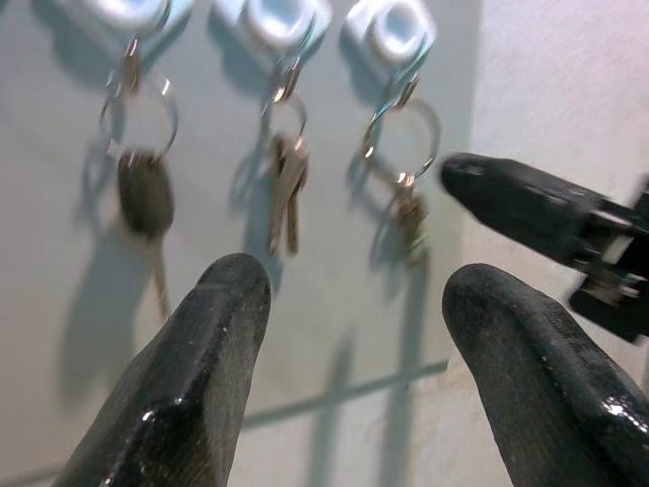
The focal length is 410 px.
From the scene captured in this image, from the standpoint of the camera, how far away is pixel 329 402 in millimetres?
249

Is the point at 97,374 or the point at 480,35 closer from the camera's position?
the point at 97,374

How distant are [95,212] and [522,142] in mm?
264

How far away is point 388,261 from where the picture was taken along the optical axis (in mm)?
243

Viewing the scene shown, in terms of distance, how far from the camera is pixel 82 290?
0.559 feet

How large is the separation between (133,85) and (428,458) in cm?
30.1

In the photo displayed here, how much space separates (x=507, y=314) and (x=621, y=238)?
10.7 centimetres

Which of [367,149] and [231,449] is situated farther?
[367,149]

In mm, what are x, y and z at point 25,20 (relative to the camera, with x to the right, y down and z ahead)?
(-108, -79, 147)

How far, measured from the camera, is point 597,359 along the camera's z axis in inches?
2.47

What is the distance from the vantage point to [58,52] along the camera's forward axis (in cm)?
15.2

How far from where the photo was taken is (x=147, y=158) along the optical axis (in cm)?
16.5

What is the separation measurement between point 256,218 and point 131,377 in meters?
0.141

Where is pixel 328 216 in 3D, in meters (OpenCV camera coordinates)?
(0.000, -0.013, 0.217)

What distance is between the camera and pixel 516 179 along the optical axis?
0.164 metres

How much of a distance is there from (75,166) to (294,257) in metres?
0.104

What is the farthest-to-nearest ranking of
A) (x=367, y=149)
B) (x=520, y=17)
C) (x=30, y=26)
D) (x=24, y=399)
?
(x=520, y=17) > (x=367, y=149) > (x=24, y=399) > (x=30, y=26)

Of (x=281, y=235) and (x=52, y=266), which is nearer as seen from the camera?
(x=52, y=266)

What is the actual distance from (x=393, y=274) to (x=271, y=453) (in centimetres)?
12.6

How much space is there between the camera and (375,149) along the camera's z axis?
22.3 centimetres

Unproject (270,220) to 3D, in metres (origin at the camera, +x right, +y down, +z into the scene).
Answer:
(-0.028, -0.010, 0.200)

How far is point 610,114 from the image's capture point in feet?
1.081

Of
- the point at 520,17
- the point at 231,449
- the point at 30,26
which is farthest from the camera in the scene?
the point at 520,17
